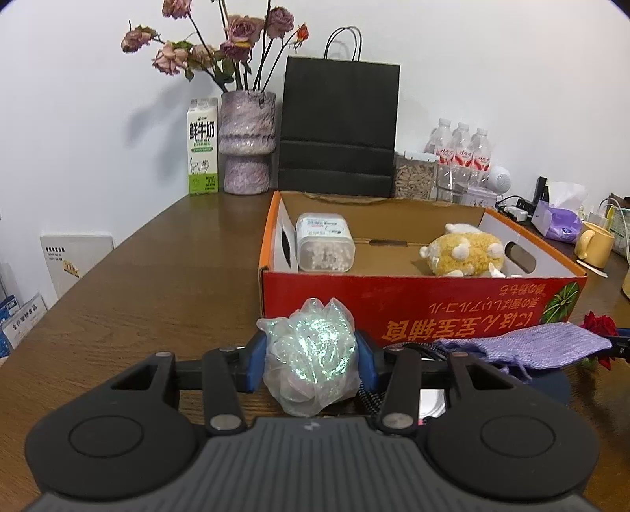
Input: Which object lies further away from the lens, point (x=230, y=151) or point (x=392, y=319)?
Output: point (x=230, y=151)
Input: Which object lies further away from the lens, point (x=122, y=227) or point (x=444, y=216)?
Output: point (x=122, y=227)
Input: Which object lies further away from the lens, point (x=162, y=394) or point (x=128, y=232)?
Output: point (x=128, y=232)
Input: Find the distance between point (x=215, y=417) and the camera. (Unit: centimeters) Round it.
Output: 6
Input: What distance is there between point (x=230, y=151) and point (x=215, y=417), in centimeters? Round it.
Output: 63
